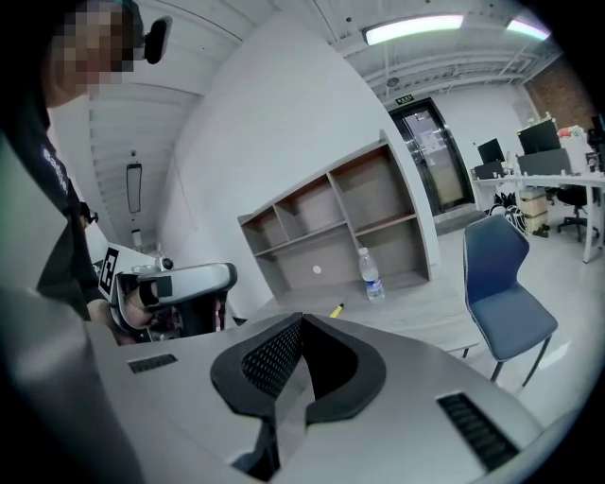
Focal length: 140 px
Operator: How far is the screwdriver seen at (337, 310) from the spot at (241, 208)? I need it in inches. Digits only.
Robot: 35.6
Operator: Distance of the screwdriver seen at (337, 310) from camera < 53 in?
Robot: Yes.
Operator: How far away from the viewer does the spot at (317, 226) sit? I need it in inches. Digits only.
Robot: 29.8
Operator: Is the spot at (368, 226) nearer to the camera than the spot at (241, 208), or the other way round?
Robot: spot at (368, 226)
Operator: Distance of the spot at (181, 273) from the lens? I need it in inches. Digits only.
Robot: 4.2
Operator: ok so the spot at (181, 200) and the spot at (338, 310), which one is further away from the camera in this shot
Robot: spot at (181, 200)
